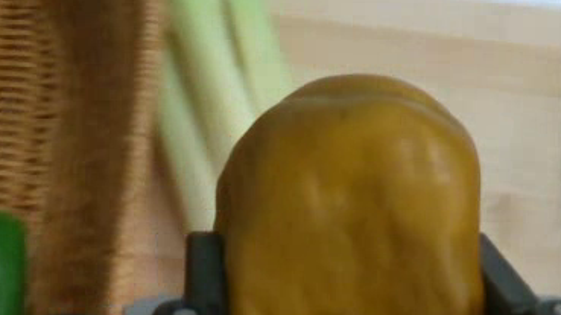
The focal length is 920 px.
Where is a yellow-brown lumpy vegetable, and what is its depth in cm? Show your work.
Pixel: (351, 244)
Endpoints: (226, 252), (478, 245)
Size in the image = sqrt((478 - 226)^2 + (252 - 245)^2) = 252 px
True size: about 4.1 cm
Depth = focal length * true size / size in the image = 920 * 4.1 / 252 = 15.0 cm
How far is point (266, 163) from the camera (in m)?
0.16
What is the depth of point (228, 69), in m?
0.39
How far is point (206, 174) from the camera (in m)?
0.37
